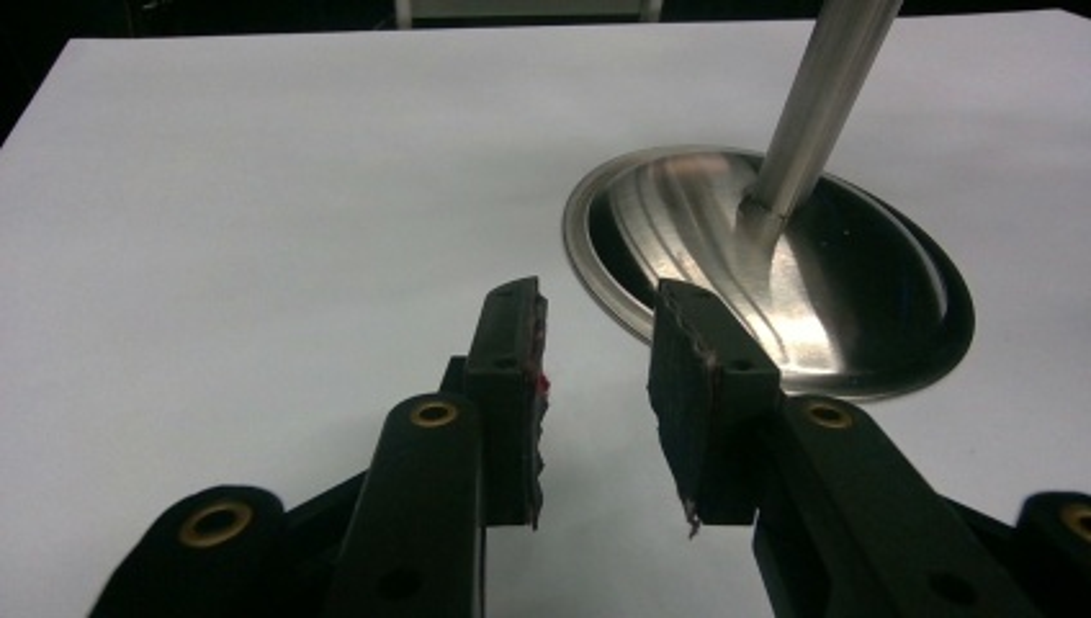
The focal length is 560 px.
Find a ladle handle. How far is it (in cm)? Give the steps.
Pixel: (804, 119)
Endpoints: (793, 86), (847, 111)
Span in pixels = sqrt((847 - 793)^2 + (111 - 86)^2) = 60 px
Physical span ≈ 1.7 cm
Depth = focal length * physical span / span in pixels = 560 * 1.7 / 60 = 15.9 cm
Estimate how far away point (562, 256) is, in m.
0.197
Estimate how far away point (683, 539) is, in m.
0.126
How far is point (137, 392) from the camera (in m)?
0.142
